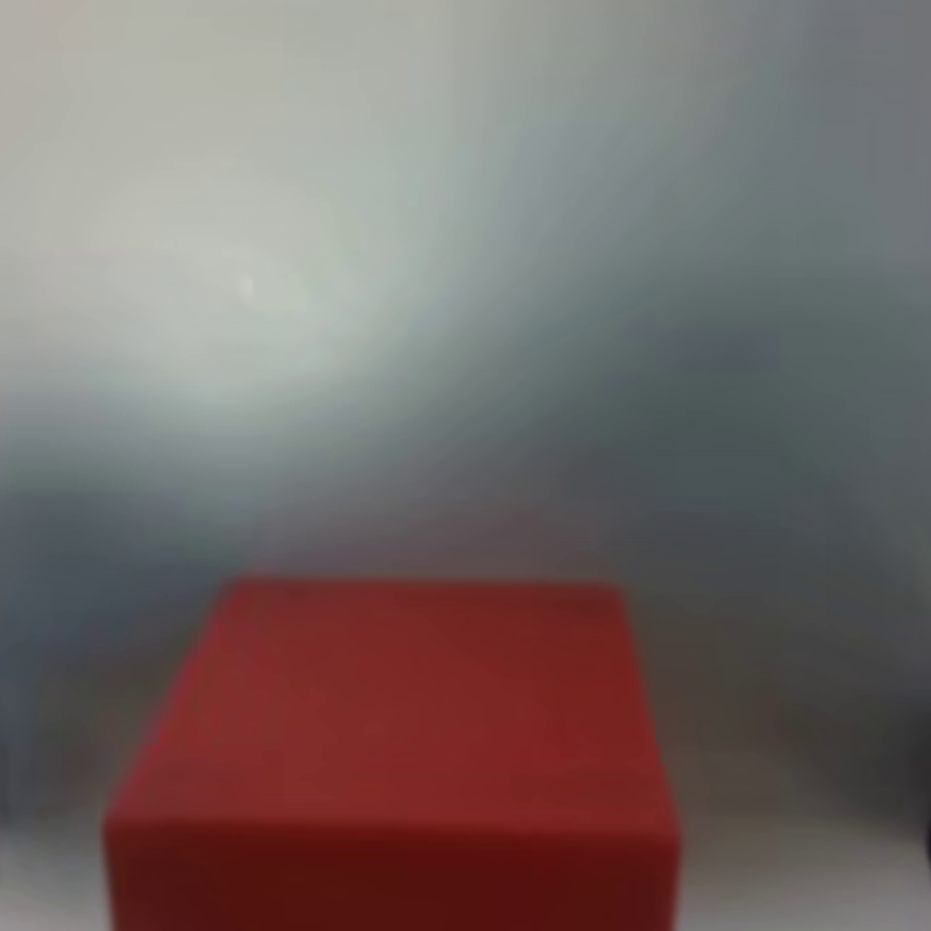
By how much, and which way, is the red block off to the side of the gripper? 7 mm to the left
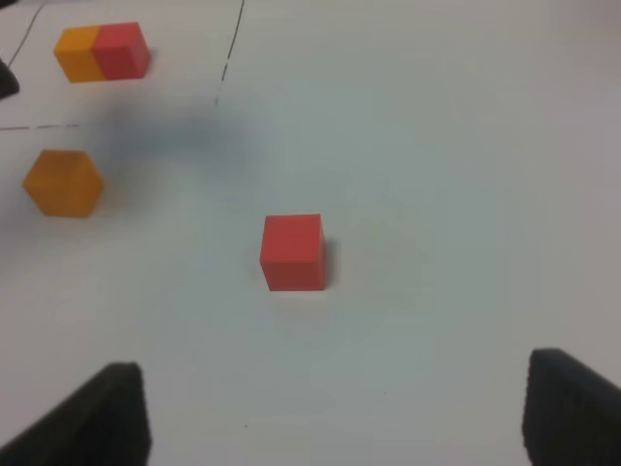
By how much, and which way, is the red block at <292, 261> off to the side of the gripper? 14 mm to the left
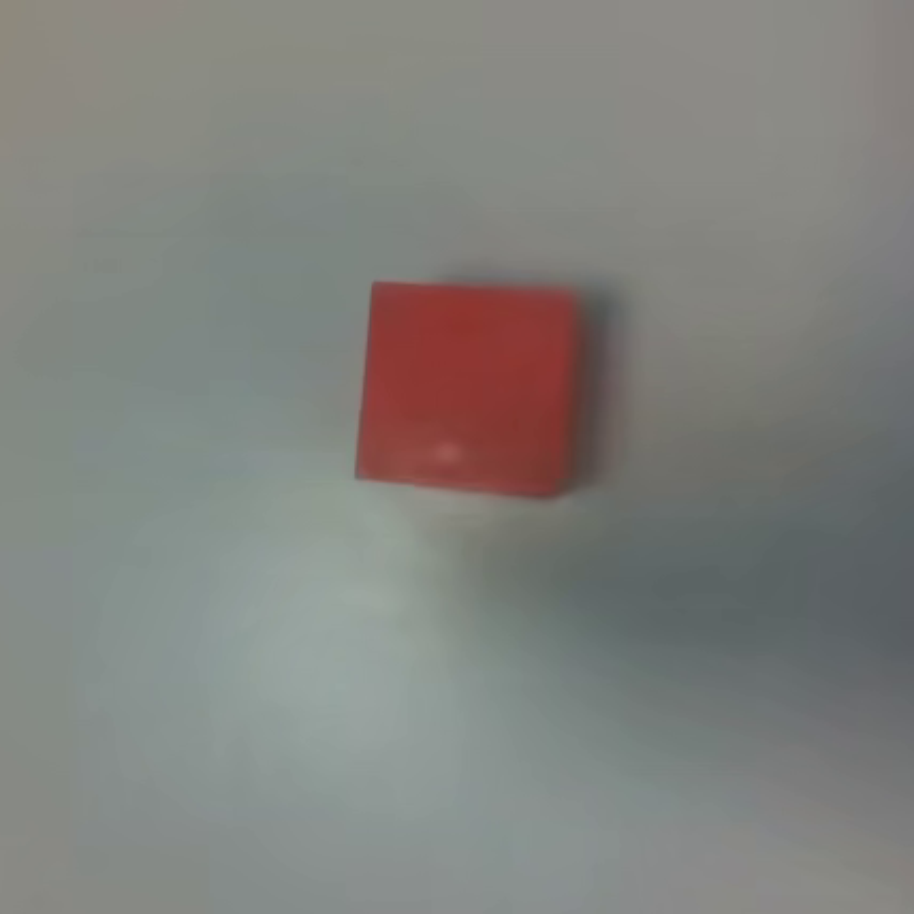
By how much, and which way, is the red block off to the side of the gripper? 21 mm to the right
